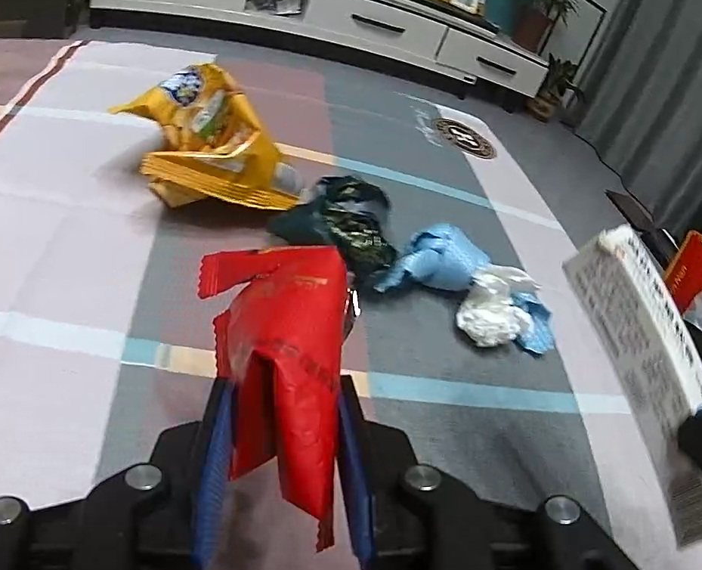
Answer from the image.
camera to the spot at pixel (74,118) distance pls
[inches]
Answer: 11.9 inches.
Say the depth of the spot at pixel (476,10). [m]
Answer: 1.863 meters.
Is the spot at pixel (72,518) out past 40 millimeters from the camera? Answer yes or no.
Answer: Yes.
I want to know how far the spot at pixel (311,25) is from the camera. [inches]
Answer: 64.7 inches.
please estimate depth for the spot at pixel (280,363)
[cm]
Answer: 9.8 centimeters.
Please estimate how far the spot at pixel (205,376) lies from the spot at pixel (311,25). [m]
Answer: 1.796 meters.
